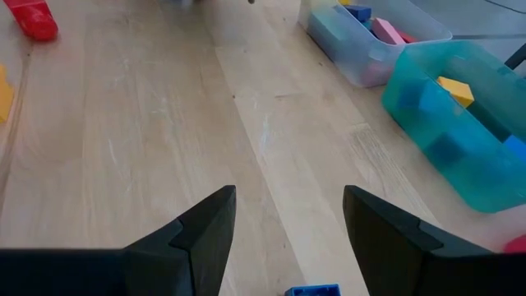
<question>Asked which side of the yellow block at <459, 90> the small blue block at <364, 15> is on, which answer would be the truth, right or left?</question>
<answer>left</answer>
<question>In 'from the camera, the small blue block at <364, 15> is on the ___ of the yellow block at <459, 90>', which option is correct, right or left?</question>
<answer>left</answer>
